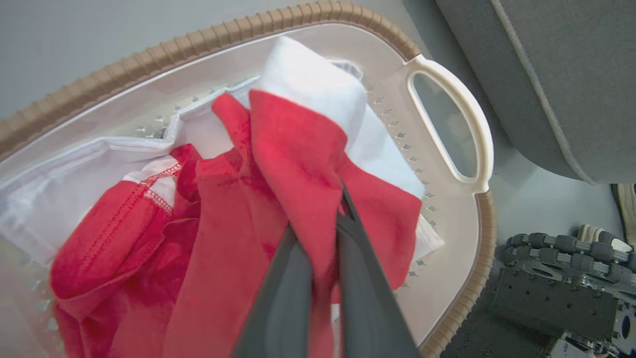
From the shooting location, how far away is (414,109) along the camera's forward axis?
20.4cm

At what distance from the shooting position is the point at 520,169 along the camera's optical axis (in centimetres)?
46.4

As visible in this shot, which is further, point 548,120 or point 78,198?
point 548,120

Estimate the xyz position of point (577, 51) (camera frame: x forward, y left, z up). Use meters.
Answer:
(0.248, -0.279, 0.128)

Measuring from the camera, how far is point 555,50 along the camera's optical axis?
264 mm

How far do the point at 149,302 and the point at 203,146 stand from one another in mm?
107

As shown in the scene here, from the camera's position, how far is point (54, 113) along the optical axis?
103 millimetres

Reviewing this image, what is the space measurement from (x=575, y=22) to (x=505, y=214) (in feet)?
1.050

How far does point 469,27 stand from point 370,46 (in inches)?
9.90

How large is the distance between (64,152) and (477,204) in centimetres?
27.4

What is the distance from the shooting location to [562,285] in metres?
0.281

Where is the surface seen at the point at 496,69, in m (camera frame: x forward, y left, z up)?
(0.338, -0.251, 0.142)

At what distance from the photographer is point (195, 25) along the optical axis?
0.882 ft

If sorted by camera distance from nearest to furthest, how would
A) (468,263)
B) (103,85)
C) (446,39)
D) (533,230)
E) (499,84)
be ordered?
(103,85) < (468,263) < (499,84) < (446,39) < (533,230)

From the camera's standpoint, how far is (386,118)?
0.230m

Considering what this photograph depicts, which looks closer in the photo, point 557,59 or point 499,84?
point 557,59

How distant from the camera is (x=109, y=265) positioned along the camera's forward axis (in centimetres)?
12.9
